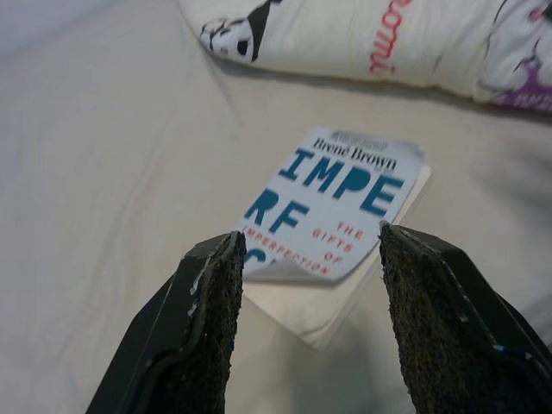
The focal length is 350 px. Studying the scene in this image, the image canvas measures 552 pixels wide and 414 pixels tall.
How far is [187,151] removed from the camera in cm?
45.5

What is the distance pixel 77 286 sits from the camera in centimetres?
39.4

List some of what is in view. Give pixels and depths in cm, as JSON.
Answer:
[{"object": "book", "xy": [332, 216], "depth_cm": 32.9}]

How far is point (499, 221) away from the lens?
30.7cm

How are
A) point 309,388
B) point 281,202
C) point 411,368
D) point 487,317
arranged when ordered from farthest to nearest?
point 281,202
point 309,388
point 411,368
point 487,317

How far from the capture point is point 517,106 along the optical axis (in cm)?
33.7

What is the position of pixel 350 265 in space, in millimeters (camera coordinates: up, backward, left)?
(-49, -297, -61)

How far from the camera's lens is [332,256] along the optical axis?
308mm

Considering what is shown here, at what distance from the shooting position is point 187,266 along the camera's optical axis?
77 millimetres

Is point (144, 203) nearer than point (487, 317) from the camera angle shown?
No

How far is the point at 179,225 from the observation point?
15.71 inches

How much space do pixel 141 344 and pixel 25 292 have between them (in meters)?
0.442

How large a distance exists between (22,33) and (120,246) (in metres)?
0.728

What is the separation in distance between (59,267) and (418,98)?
1.489 ft

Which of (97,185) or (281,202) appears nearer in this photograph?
(281,202)

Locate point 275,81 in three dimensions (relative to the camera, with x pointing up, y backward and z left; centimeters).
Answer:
(16.7, -47.3, 0.2)

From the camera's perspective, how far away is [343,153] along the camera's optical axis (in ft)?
1.196

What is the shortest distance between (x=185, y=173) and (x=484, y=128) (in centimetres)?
33.2
